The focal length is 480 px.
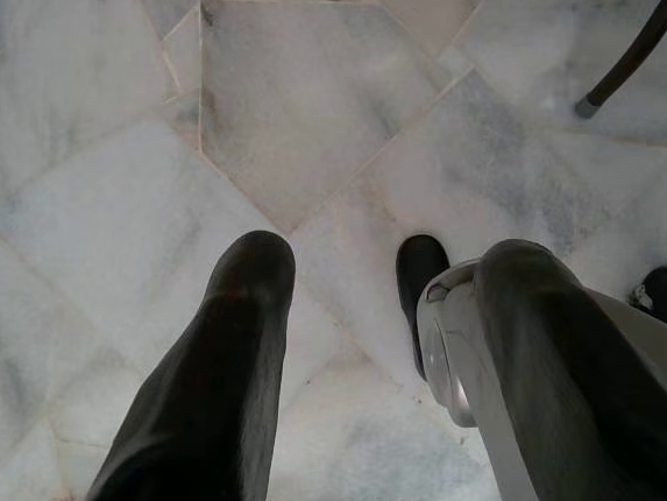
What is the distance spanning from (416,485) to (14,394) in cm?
59.4

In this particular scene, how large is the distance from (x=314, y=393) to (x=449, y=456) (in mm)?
202

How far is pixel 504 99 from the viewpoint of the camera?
617 millimetres

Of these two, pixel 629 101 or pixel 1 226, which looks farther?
pixel 1 226

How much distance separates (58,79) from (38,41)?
6.3 cm

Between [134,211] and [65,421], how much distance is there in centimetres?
32.3

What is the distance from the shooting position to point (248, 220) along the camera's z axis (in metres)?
0.661

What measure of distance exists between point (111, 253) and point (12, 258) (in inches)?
6.00

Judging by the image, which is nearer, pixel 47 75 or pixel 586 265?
pixel 586 265

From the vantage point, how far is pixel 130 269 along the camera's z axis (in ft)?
2.246

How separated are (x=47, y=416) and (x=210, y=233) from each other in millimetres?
365

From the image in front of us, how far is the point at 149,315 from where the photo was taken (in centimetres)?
68.4

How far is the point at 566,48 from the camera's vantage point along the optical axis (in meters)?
0.607

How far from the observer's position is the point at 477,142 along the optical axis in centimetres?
62.3

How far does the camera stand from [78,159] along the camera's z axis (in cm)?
68.8

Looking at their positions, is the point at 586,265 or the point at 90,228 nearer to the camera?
the point at 586,265

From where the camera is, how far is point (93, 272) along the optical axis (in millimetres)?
692

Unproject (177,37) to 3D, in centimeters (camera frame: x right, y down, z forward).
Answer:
(-21.7, -29.7, 66.4)

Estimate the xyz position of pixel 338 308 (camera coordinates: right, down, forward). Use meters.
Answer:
(0.007, 0.078, 0.652)

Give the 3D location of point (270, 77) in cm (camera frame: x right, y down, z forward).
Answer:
(-8.6, -23.8, 65.1)

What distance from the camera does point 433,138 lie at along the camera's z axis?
24.78 inches
